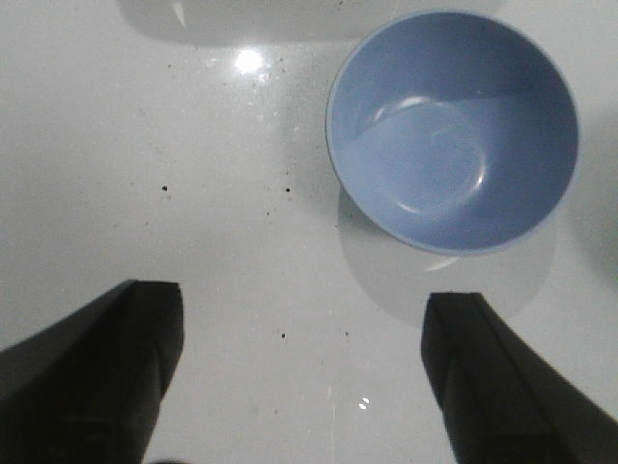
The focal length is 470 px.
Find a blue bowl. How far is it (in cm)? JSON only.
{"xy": [451, 120], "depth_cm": 30.7}
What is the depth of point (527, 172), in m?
0.27
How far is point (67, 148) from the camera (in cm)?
30.5
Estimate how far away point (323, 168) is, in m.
0.30
